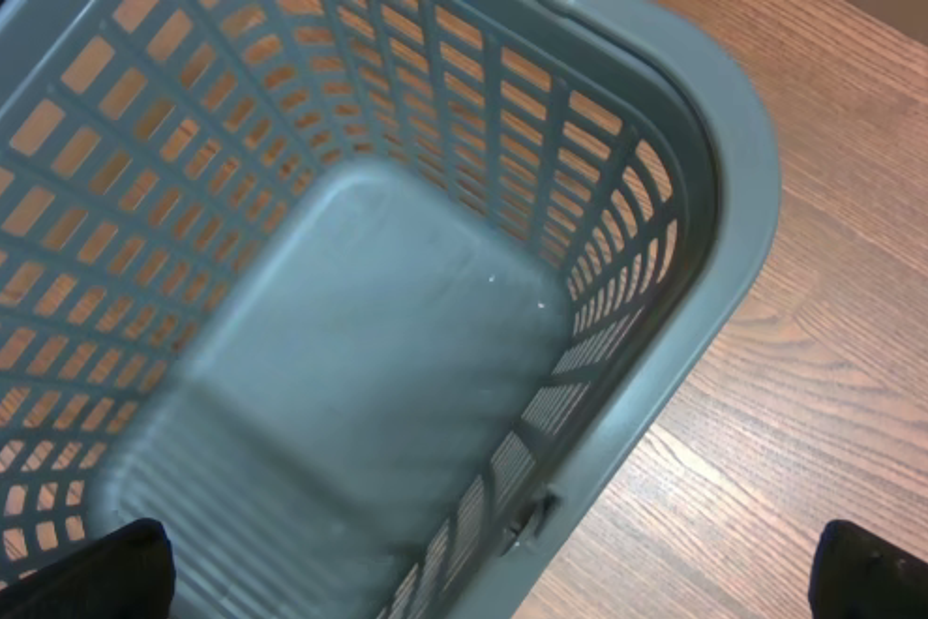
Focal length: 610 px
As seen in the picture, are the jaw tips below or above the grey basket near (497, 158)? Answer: The jaw tips appear below the grey basket near (497, 158) in the picture.
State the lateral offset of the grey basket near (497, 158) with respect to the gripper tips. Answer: Should be 1.0 cm to the right.
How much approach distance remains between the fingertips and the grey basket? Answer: The grey basket is 29.2 cm ahead.
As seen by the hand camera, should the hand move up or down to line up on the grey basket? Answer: Head up to aim at the grey basket.
